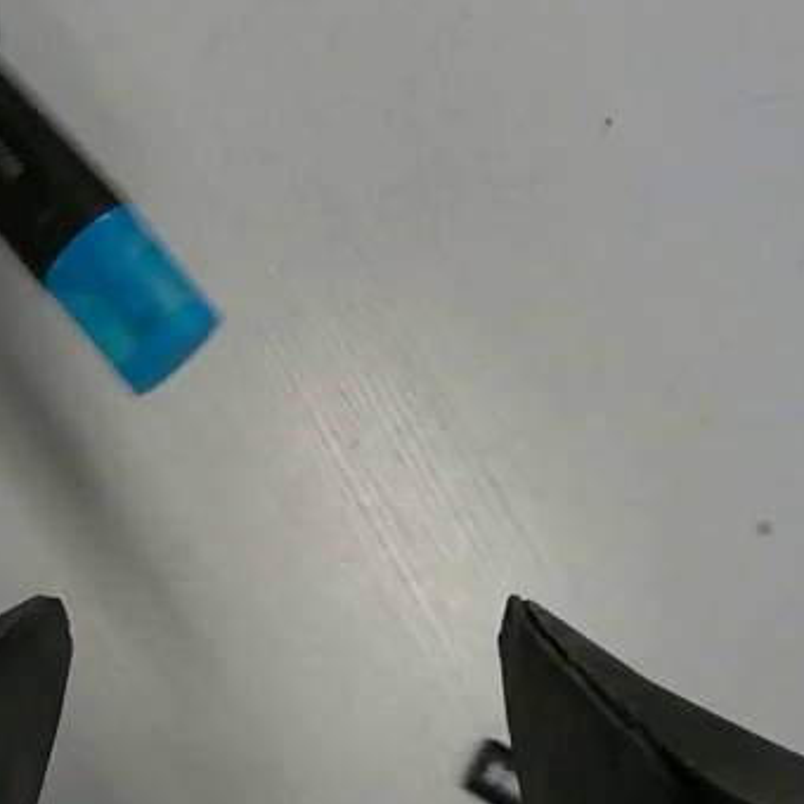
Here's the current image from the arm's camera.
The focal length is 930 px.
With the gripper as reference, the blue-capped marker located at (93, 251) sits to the left.
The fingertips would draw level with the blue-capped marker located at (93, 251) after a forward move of 0.08 metres.
